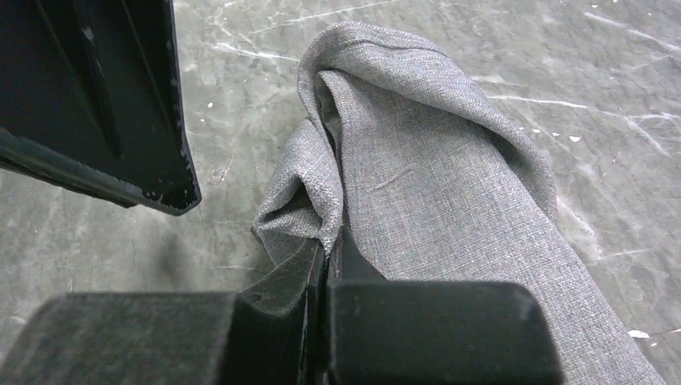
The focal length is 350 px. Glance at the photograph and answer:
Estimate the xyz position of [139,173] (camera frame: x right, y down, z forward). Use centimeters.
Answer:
(-6.3, -0.5, 10.6)

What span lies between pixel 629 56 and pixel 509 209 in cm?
15.0

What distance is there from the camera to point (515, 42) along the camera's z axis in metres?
0.222

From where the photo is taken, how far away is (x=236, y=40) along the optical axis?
0.745 ft

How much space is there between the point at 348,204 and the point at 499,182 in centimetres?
7.1

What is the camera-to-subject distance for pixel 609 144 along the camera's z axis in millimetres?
191

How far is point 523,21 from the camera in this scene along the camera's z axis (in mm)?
229

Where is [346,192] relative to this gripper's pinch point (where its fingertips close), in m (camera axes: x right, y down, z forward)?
(0.006, -0.018, 0.020)

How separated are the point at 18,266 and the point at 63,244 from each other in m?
0.022

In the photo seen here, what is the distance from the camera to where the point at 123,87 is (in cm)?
9.8

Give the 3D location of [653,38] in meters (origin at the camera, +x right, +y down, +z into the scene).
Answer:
(0.196, -0.097, 0.220)

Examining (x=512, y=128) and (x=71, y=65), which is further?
(x=512, y=128)

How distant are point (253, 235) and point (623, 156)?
20.2 centimetres

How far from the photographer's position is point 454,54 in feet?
0.718

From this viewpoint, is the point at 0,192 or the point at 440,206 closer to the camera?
the point at 440,206

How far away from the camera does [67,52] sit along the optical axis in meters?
0.084

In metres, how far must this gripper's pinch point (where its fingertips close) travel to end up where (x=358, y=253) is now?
0.042

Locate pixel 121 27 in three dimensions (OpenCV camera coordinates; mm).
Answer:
(-61, -45, 94)

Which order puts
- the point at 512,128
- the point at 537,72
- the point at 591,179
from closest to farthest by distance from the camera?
1. the point at 512,128
2. the point at 591,179
3. the point at 537,72

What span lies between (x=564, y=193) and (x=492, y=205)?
52 mm

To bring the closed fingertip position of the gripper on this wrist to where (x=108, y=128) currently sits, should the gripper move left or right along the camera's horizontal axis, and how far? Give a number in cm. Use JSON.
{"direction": "left", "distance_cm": 6.0}

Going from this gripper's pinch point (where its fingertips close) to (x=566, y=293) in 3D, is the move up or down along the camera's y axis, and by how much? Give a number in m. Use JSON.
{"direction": "down", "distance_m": 0.024}

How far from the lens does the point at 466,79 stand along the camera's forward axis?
16.6cm

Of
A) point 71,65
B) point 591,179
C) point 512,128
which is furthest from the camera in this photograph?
point 591,179

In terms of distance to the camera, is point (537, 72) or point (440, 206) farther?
point (537, 72)

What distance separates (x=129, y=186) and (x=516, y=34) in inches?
9.27

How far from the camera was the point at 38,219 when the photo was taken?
0.180 m
